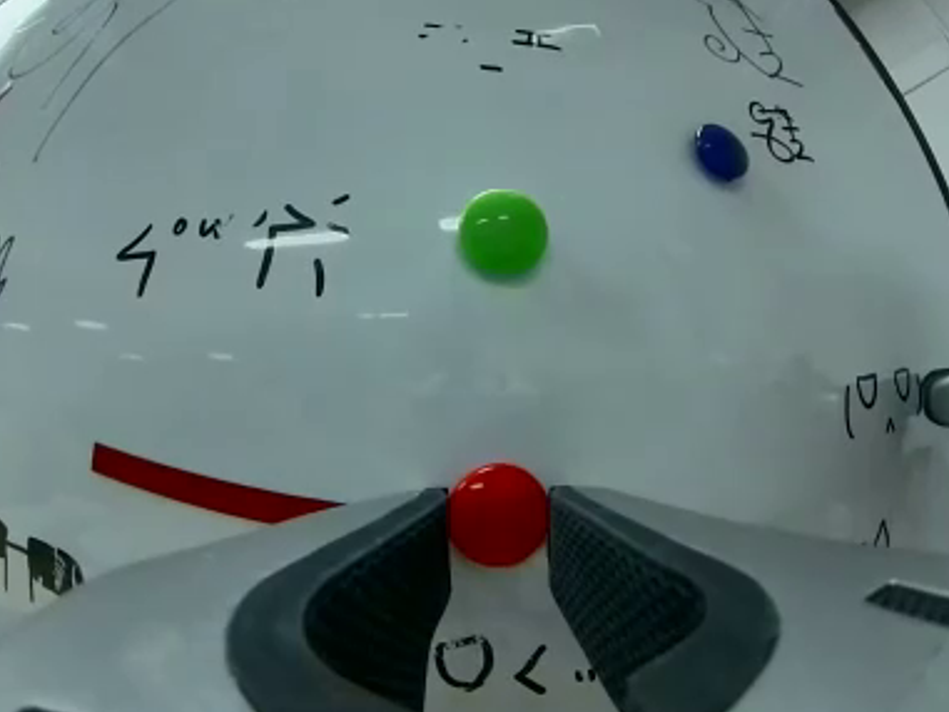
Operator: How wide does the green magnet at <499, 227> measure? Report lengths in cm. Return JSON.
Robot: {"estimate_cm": 2.9}
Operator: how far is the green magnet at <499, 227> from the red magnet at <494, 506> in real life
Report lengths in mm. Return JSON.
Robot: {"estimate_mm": 89}
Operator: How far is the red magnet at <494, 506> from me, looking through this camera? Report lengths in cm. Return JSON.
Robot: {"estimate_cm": 10.9}
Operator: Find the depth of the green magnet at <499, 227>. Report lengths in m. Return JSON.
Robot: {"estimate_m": 0.120}
